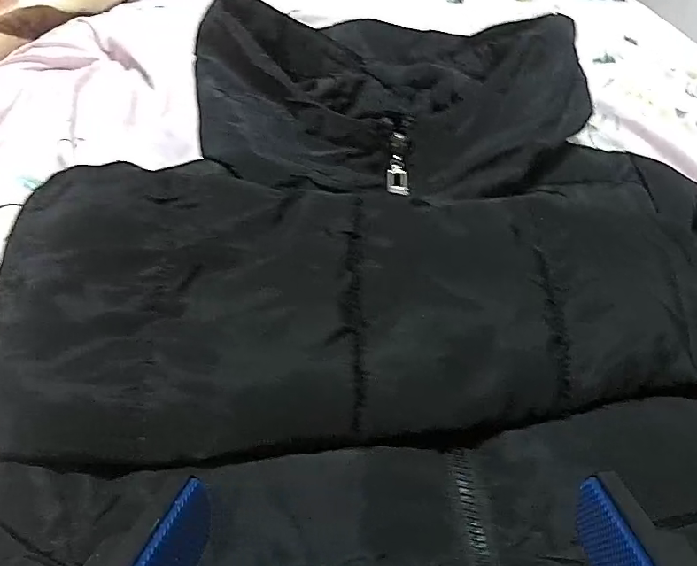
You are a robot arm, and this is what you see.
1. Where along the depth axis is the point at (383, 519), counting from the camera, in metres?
0.192 m
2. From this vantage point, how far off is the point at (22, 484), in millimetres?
196 mm
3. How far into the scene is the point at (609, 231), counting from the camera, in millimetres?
279 mm
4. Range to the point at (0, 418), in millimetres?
211 mm
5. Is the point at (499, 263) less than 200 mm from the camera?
no
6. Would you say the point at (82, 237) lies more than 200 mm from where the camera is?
yes
